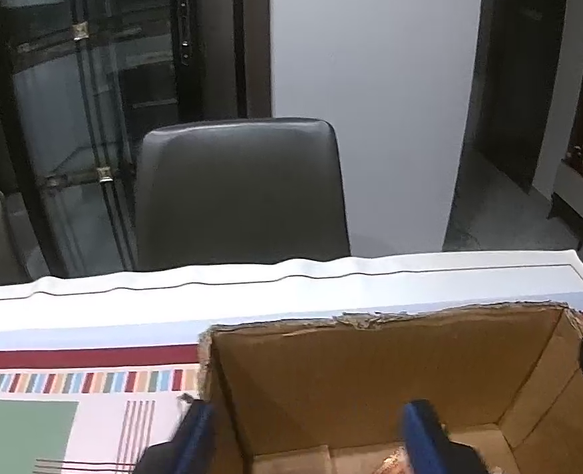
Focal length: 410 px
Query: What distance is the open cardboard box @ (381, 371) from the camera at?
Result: approximately 237 millimeters
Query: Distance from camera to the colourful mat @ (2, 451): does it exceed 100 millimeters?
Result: yes
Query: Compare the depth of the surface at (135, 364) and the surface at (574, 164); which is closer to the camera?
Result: the surface at (135, 364)
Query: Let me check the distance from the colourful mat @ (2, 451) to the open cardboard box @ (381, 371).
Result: approximately 360 millimeters
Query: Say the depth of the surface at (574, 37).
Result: approximately 1764 millimeters
